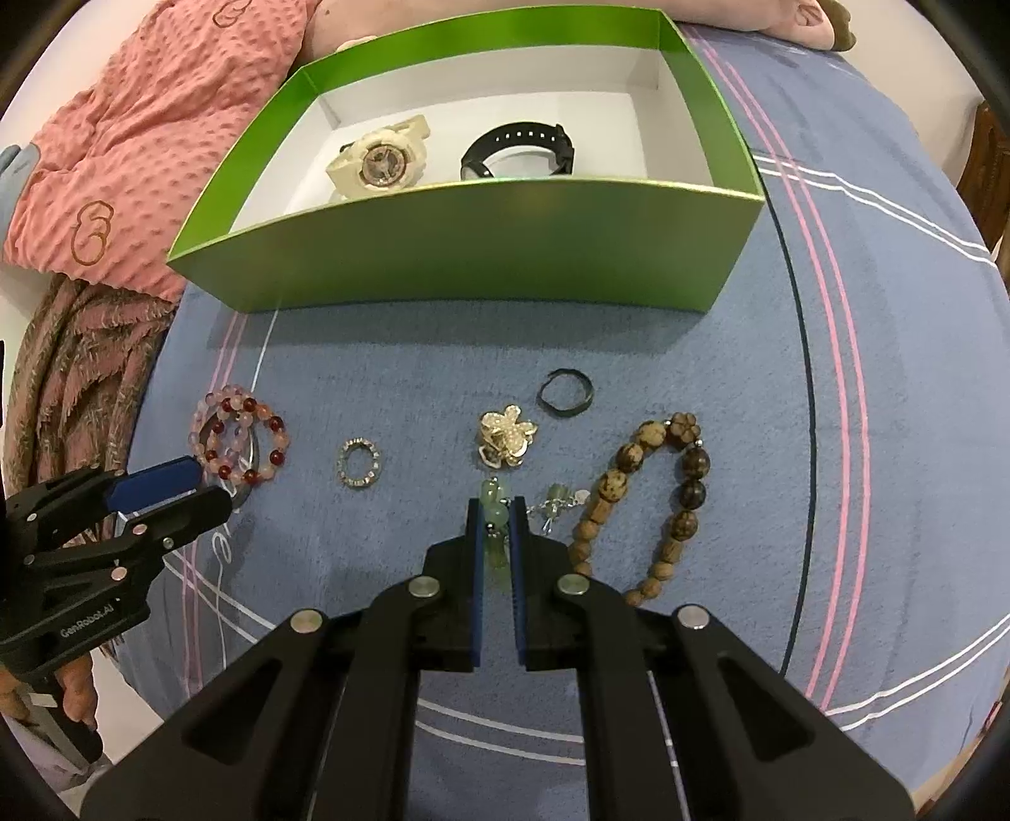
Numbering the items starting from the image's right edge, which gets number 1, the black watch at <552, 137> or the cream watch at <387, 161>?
the black watch
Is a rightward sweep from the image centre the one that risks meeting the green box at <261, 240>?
no
